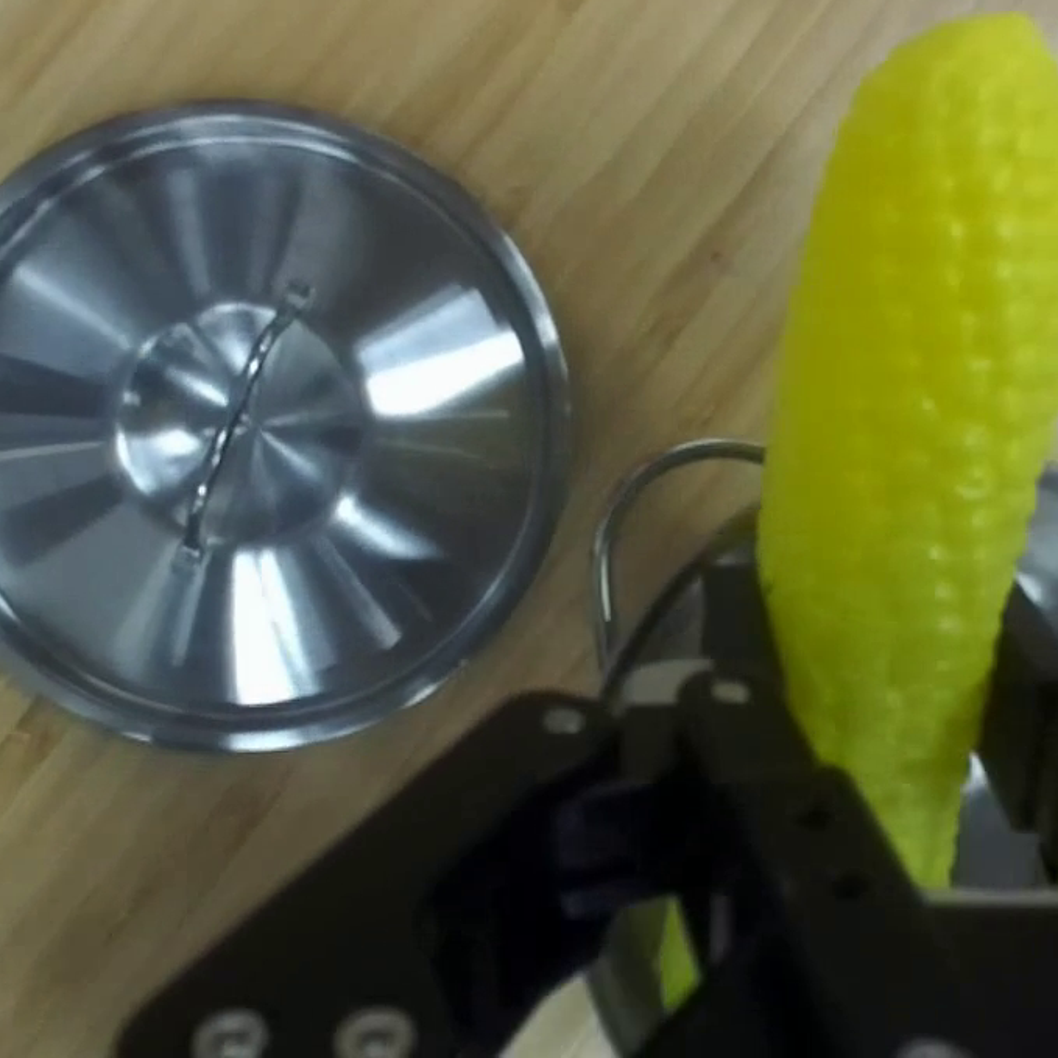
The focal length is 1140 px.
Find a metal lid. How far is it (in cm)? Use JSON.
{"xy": [234, 416], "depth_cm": 21.5}
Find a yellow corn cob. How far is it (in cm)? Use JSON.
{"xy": [927, 354], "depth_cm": 13.1}
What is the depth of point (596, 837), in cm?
11.7
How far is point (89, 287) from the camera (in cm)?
21.2
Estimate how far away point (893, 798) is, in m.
0.15
